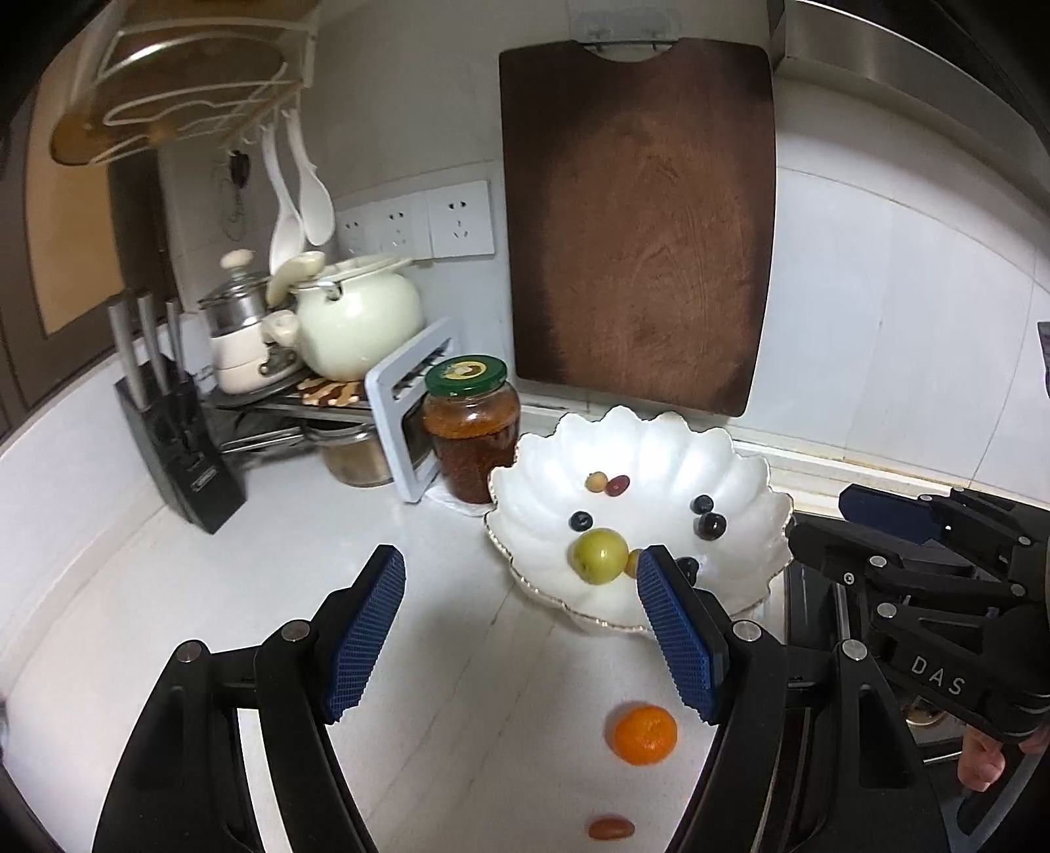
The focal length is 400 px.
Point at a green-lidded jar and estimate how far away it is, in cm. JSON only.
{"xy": [472, 410], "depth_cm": 38.7}
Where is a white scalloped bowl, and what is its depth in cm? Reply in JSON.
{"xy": [672, 463], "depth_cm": 44.1}
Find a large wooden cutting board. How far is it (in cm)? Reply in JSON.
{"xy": [640, 170], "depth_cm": 29.8}
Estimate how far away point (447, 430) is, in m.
0.39
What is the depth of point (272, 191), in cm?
39.7
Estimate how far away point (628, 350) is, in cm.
40.7
